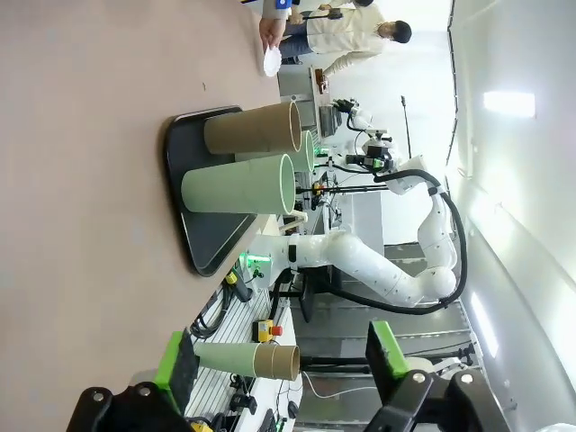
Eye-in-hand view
Find the distance between pixel (x=511, y=52) and pixel (x=472, y=139).
A: 2.8ft
B: 7.7ft
C: 4.6ft
D: 12.9ft
C
How far back is pixel (x=472, y=139) relative to pixel (x=89, y=19), as seen by the camera?
A: 3.0ft
B: 9.8ft
C: 5.4ft
B
Of pixel (x=512, y=198) and pixel (x=511, y=52), which sits deeper in the scene?
A: pixel (x=511, y=52)
B: pixel (x=512, y=198)
B
Ranking pixel (x=215, y=312) and pixel (x=441, y=112) by distance from the camera, which comes out farther?
A: pixel (x=215, y=312)
B: pixel (x=441, y=112)
B
What depth would a depth sensor at the camera report for pixel (x=90, y=139)?
A: 1.0ft
B: 2.3ft
C: 1.5ft
A
In three-dimensional space, how far apart are pixel (x=89, y=19) and pixel (x=215, y=312)?
A: 0.5ft
B: 1.2ft
C: 5.6ft
D: 2.6ft
D
Please estimate how far pixel (x=441, y=112) lies from pixel (x=90, y=139).
A: 11.3ft
B: 5.1ft
A
